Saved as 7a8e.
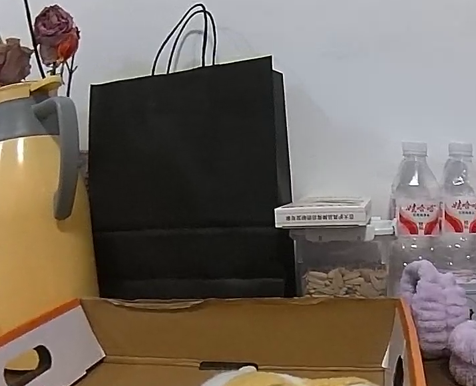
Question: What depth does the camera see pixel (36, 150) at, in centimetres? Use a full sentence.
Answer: In this image, the depth of pixel (36, 150) is roughly 49.6 centimeters.

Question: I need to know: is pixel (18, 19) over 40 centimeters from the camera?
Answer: yes

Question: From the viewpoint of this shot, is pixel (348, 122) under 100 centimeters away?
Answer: yes

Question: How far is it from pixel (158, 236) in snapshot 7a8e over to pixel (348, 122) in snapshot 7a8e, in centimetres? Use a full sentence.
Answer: Pixel (158, 236) in snapshot 7a8e and pixel (348, 122) in snapshot 7a8e are 29.2 centimeters apart.

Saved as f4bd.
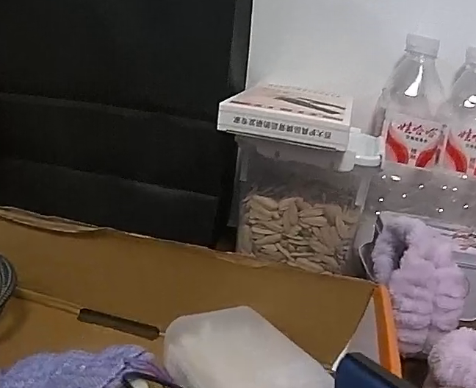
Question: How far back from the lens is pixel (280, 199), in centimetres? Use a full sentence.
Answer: Measured from the camera, pixel (280, 199) is 44.5 centimeters away.

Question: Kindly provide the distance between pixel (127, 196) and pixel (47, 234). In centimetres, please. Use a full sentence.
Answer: In the real scene, pixel (127, 196) and pixel (47, 234) are separated by 12.8 centimeters, point to point.

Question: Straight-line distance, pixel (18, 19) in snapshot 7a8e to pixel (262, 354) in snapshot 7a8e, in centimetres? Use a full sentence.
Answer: Measured point to point, pixel (18, 19) in snapshot 7a8e and pixel (262, 354) in snapshot 7a8e are 70.4 centimeters apart.

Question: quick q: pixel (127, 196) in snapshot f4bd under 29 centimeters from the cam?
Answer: no

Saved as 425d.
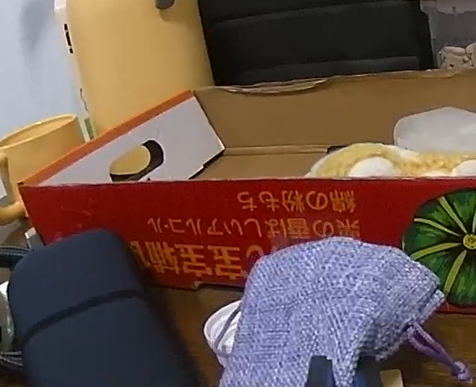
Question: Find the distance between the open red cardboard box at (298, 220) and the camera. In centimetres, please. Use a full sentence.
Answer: In camera coordinates, the open red cardboard box at (298, 220) has a depth of 24.7 centimeters.

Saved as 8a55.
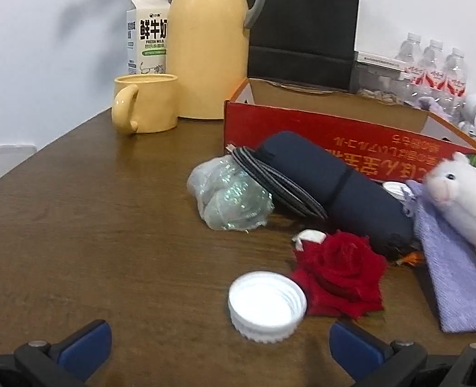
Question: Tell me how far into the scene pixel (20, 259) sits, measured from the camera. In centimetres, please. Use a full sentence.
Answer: The estimated depth of pixel (20, 259) from the camera is 20.7 centimeters.

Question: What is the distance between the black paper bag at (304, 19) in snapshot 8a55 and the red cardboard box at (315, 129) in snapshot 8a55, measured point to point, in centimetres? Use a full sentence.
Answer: In the real scene, the black paper bag at (304, 19) in snapshot 8a55 and the red cardboard box at (315, 129) in snapshot 8a55 are separated by 38.9 centimeters, point to point.

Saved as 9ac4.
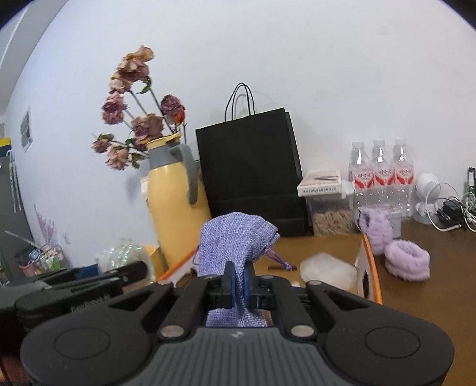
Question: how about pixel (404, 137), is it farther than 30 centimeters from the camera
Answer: yes

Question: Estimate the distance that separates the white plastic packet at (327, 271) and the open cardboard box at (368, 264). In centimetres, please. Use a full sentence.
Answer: The actual distance between the white plastic packet at (327, 271) and the open cardboard box at (368, 264) is close to 6.8 centimeters.

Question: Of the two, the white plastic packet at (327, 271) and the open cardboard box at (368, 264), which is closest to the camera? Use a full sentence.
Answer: Looking at the white plastic packet at (327, 271) and the open cardboard box at (368, 264), the camera sits closer to the open cardboard box.

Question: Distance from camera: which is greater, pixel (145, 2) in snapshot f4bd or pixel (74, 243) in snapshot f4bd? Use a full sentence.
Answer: Of the pair pixel (145, 2) in snapshot f4bd and pixel (74, 243) in snapshot f4bd, the one farther out is pixel (145, 2) in snapshot f4bd.

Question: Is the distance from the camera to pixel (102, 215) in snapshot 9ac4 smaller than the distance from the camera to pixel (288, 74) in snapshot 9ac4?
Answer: no

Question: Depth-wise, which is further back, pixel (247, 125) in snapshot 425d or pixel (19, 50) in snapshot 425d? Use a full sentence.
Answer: Between pixel (247, 125) in snapshot 425d and pixel (19, 50) in snapshot 425d, the object deeper in the scene is pixel (19, 50) in snapshot 425d.

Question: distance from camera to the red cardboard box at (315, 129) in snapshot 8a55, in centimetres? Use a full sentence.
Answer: By my estimate, the red cardboard box at (315, 129) in snapshot 8a55 is 34.7 centimeters from the camera.

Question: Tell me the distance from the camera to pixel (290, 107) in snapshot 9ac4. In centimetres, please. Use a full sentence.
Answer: The distance between the lens and pixel (290, 107) in snapshot 9ac4 is 54.3 centimeters.

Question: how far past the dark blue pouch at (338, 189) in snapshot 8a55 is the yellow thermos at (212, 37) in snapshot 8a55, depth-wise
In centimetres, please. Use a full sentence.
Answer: The yellow thermos at (212, 37) in snapshot 8a55 is farther from the camera than the dark blue pouch at (338, 189) in snapshot 8a55 by 24.6 centimeters.

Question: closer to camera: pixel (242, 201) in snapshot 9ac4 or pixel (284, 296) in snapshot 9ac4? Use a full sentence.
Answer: Between pixel (284, 296) in snapshot 9ac4 and pixel (242, 201) in snapshot 9ac4, the nearer to the camera turns out to be pixel (284, 296) in snapshot 9ac4.

